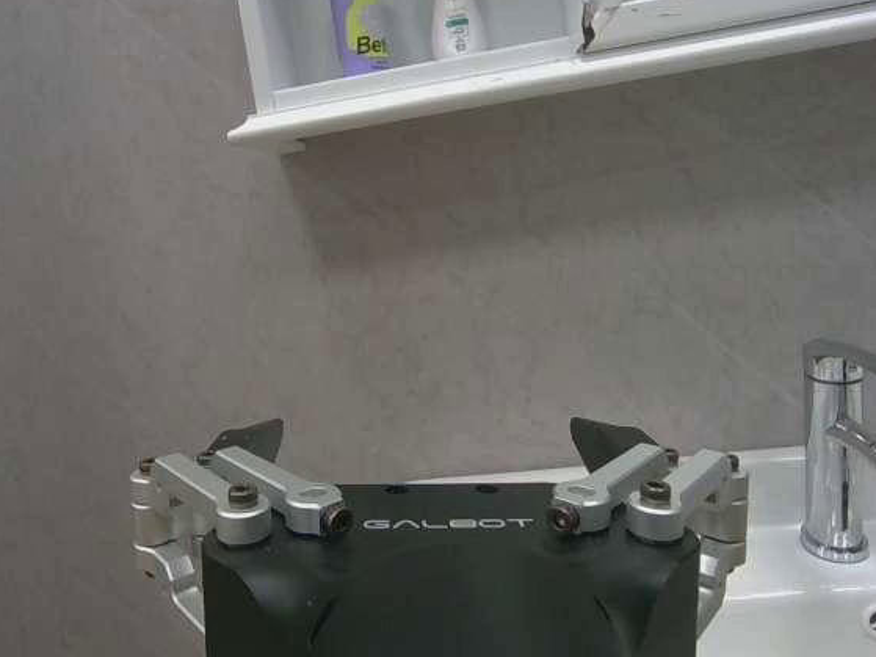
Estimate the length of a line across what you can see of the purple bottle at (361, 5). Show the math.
Physical span ≈ 4.3 cm
Edge pixels: (332, 10), (380, 2)
Apparent span = √((380 − 332)² + (10 − 2)²) = 49 px
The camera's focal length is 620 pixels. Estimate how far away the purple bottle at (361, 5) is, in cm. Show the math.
Distance from the camera = focal length × physical span / apparent span = 620 × 4.3 / 49 = 54.4 cm
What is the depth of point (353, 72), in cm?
53.7
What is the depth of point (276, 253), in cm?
65.1
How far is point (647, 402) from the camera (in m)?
0.619
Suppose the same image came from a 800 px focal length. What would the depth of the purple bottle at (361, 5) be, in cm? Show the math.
Distance from the camera = focal length × physical span / apparent span = 800 × 4.3 / 49 = 70.2 cm
